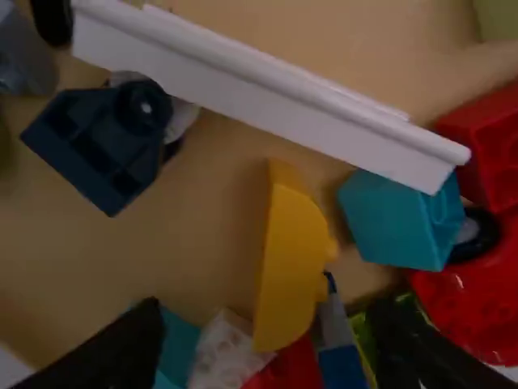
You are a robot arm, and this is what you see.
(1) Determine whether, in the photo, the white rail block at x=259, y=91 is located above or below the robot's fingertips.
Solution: Above.
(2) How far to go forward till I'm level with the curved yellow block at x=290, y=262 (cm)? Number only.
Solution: 1.2
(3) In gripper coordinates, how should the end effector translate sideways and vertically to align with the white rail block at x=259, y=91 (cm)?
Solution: left 0.2, up 6.2
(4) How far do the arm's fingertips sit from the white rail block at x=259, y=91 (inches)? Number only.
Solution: 2.5
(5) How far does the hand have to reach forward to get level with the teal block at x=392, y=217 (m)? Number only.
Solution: 0.021
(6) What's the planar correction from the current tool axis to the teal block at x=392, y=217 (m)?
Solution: right 0.042, up 0.021
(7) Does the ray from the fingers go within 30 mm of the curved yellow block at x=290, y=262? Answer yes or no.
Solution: Yes.
